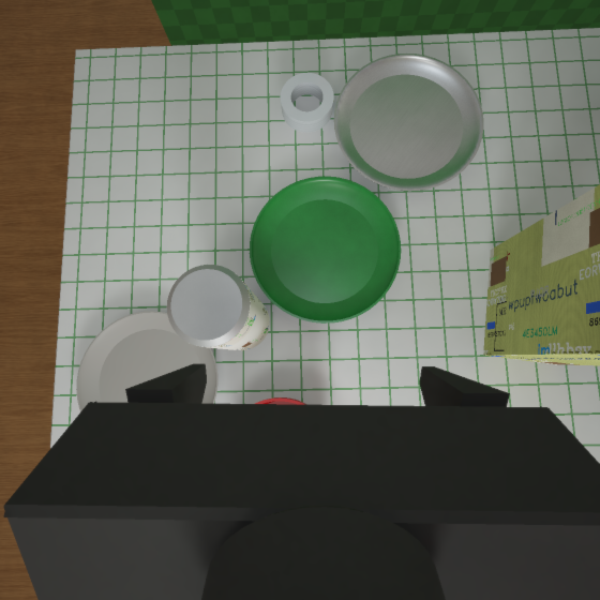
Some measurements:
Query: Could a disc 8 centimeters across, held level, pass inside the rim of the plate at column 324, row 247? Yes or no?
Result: Yes.
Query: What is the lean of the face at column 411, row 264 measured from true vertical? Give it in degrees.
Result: Approx. 90°.
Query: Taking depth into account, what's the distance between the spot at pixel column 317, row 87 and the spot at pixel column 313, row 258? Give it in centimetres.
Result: Approx. 17 centimeters.
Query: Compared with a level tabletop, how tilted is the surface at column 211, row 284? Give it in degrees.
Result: Approx. 0°.
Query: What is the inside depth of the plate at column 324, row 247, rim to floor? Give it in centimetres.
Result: Approx. 1 centimeter.
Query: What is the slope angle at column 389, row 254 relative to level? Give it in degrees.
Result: Approx. 24°.
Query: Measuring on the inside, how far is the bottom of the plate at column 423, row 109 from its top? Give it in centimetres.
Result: Approx. 1 centimeter.
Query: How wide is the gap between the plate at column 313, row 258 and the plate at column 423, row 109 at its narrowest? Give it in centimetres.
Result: Approx. 1 centimeter.
